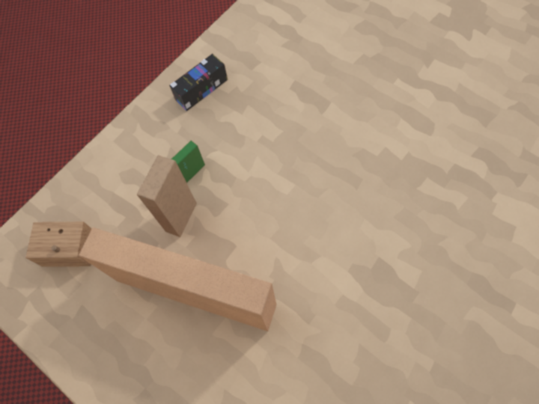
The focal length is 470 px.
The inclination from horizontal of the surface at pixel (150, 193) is 1°.
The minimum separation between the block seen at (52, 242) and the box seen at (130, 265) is 4 cm.
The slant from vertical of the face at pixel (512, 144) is 90°.
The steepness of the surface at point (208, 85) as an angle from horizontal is 90°.
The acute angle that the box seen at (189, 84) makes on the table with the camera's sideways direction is 43°.
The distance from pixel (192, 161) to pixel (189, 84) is 11 cm.
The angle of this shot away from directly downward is 23°.
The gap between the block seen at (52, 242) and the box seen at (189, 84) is 20 cm.
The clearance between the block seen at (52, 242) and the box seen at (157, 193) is 9 cm.
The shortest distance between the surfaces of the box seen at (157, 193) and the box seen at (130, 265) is 4 cm.
